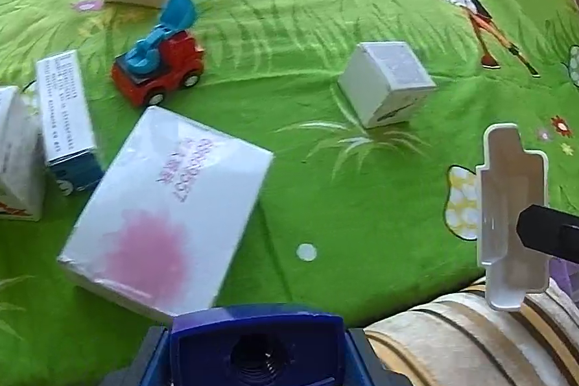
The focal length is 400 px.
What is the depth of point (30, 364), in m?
0.161
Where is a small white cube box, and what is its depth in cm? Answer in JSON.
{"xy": [384, 82], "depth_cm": 21.6}
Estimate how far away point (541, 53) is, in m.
0.356
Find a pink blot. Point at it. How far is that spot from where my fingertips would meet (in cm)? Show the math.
Where the fingertips would meet: at (253, 335), depth ≈ 13.1 cm
Pink blot: at (149, 259), depth ≈ 15.7 cm
Ahead = object depth − fingertip depth = 15.7 − 13.1 = 2.6 cm
Right of the fingertips ≈ -4.2 cm
Down from the fingertips ≈ -2.4 cm
Distance = √(ahead² + right² + down²) = √(2.6² + (-4.2)² + (-2.4)²) = 5.5 cm
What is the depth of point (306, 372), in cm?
11.2
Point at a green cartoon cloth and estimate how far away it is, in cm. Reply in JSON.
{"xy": [326, 41], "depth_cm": 27.6}
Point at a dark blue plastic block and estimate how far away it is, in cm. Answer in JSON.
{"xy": [257, 366], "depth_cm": 11.4}
